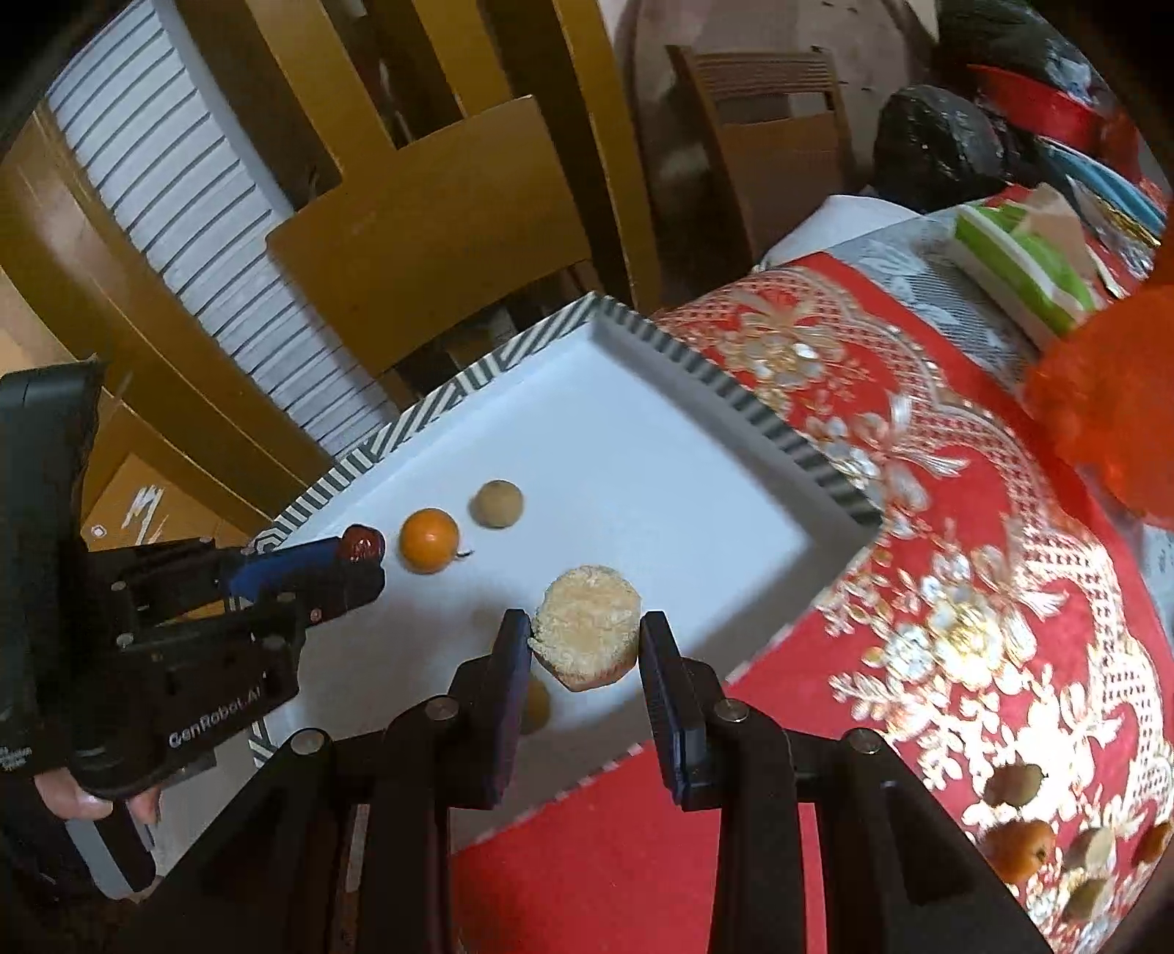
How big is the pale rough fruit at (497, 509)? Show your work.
Actual span ≈ 2.5 cm
Edge pixels: (497, 480), (497, 528)
Span in pixels = 528 - 480 = 48 px
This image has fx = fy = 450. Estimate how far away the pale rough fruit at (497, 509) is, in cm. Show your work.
Distance = focal length × actual span / span in pixels = 450 × 2.5 / 48 = 23.4 cm
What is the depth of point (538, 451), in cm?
26.5
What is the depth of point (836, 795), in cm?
5.9
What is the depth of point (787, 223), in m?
0.61
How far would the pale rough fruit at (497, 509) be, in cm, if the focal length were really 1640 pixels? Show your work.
Distance = focal length × actual span / span in pixels = 1640 × 2.5 / 48 = 85.4 cm
